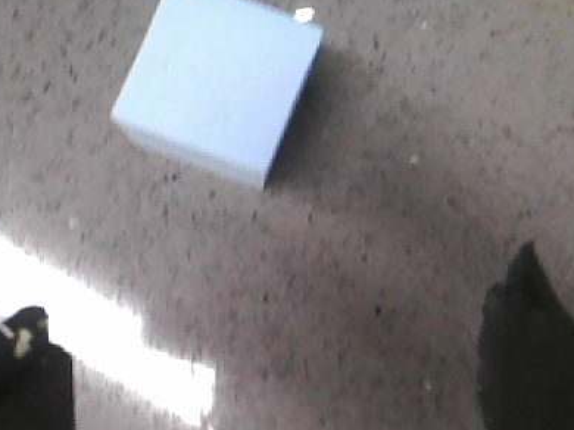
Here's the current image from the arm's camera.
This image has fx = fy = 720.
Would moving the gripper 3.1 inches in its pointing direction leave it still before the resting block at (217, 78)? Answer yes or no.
Yes
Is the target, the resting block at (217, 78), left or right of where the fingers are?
Easy: left.
